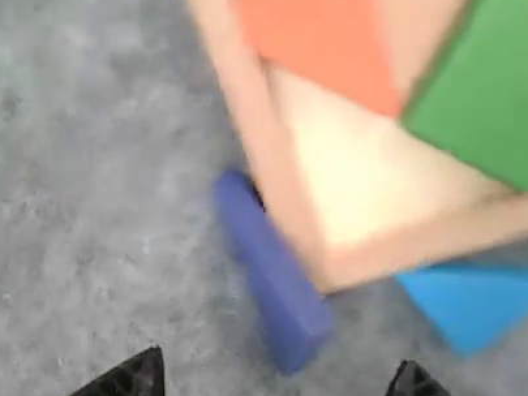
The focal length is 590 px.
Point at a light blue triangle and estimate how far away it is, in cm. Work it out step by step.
Location: (473, 301)
Edges: (479, 350), (482, 265)
Span in the image = √((482 − 479)² + (350 − 265)²) = 85 px
Physical span ≈ 2.4 cm
Depth = focal length × physical span / span in the image = 590 × 2.4 / 85 = 16.7 cm
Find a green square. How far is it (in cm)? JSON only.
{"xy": [522, 72], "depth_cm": 13.0}
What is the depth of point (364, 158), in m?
0.150
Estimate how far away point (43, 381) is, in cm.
18.5
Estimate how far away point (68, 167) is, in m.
0.153
